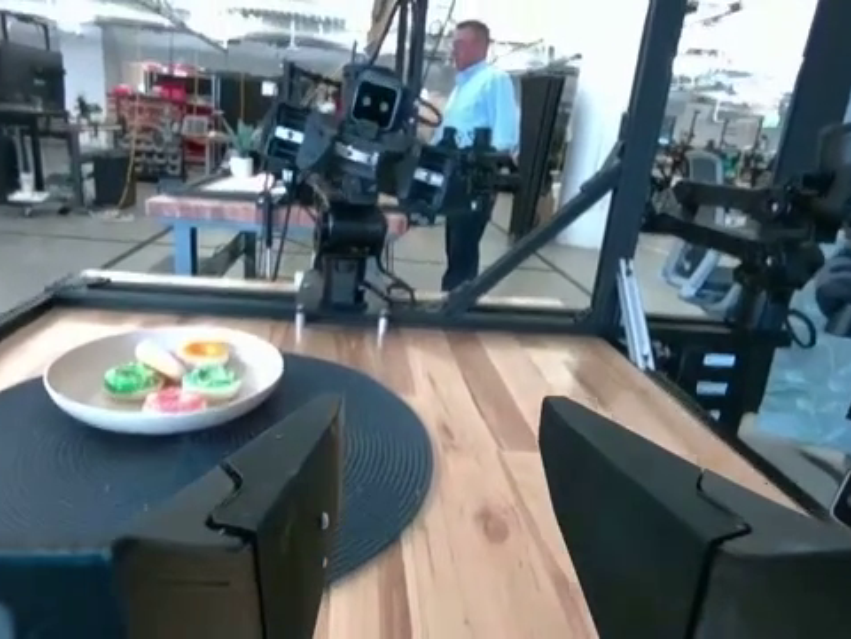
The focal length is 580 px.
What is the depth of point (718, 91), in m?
4.151
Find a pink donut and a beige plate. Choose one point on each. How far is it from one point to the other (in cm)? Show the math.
Pink donut: at (169, 400), depth ≈ 46.3 cm
Beige plate: at (73, 373), depth ≈ 50.2 cm
Offset across the image ≈ 10.3 cm
Depth offset = 50.2 − 46.3 = 3.9 cm
Total distance = √(offset across the image² + depth offset²) = √(10.3² + 3.9²) = 11.0 cm
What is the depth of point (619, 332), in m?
0.806
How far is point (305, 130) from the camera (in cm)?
55.2
